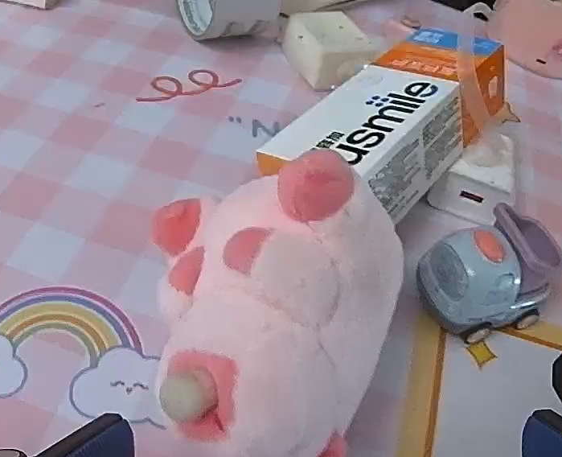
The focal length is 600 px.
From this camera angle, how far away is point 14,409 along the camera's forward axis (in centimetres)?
19.6

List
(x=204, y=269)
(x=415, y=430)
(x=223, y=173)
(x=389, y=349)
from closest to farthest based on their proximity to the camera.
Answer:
(x=204, y=269), (x=415, y=430), (x=389, y=349), (x=223, y=173)

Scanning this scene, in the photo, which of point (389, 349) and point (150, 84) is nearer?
point (389, 349)

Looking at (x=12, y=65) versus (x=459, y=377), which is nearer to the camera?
(x=459, y=377)

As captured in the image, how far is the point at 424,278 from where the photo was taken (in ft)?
0.821

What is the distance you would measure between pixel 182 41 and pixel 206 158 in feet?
0.395

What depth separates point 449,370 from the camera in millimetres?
239

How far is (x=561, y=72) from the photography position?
1.463ft

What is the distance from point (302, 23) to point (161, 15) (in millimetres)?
107

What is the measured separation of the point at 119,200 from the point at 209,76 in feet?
0.387

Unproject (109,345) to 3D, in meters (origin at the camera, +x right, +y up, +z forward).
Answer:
(-0.066, -0.044, 0.221)

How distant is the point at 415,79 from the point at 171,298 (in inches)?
6.49

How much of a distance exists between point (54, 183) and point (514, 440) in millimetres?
237

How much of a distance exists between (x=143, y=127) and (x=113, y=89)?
0.041m

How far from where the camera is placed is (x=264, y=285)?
0.549ft

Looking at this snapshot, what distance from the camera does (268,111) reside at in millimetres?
340

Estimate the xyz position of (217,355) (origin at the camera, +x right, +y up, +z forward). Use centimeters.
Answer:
(-1.8, -3.4, 16.2)

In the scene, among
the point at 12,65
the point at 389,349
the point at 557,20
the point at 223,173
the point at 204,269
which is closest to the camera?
the point at 204,269

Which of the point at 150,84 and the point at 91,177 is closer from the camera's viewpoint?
the point at 91,177

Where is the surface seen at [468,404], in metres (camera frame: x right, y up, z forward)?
(0.076, -0.071, 0.228)

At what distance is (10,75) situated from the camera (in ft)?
1.081

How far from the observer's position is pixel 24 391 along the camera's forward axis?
0.660ft

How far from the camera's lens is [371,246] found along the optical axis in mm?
181
